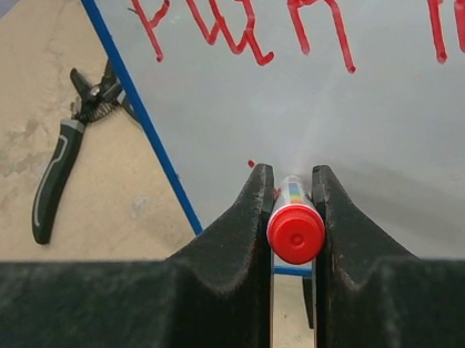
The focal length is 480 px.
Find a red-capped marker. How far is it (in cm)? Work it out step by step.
Pixel: (295, 231)
Edge pixels: (268, 238), (316, 210)
Size in the image = √((316 − 268)² + (238 − 210)²) = 56 px
Physical size ≈ 1.1 cm
Depth = focal length × physical size / size in the image = 480 × 1.1 / 56 = 9.4 cm
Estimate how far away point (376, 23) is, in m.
0.161
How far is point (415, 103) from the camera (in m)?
0.175
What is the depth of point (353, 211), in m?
0.106
